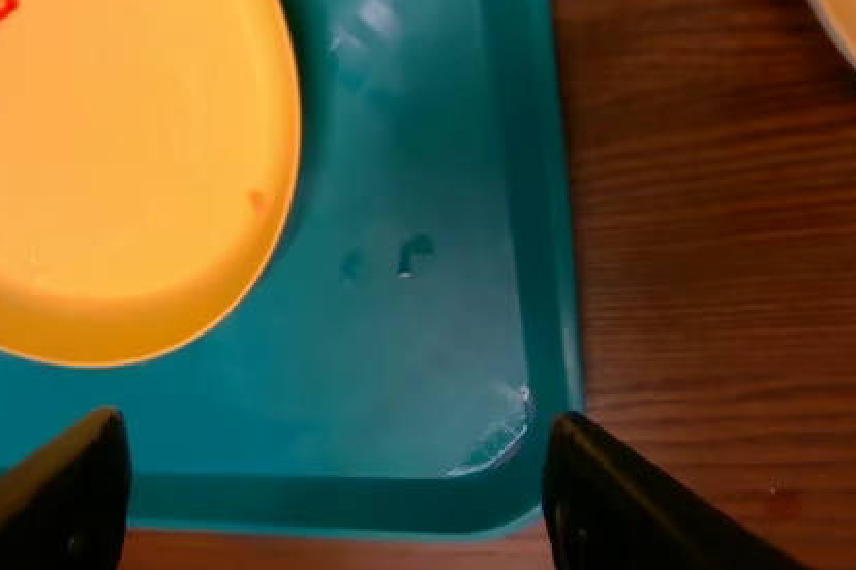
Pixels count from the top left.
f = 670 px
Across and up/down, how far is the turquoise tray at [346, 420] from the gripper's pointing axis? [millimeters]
4 millimeters right, then 98 millimeters down
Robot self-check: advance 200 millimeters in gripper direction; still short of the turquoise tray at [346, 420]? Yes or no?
no
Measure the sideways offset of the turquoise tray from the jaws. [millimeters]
4 millimeters right
